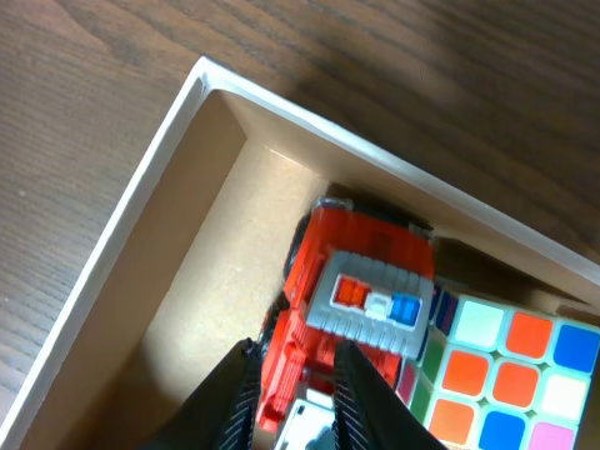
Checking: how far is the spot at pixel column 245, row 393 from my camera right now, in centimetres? 8.0cm
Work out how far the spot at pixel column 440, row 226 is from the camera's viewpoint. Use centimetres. 15.8cm
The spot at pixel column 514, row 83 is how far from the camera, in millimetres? 205mm
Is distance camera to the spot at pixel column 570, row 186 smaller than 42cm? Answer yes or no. yes
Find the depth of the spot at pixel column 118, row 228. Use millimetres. 107mm
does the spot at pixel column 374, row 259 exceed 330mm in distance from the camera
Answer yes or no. no
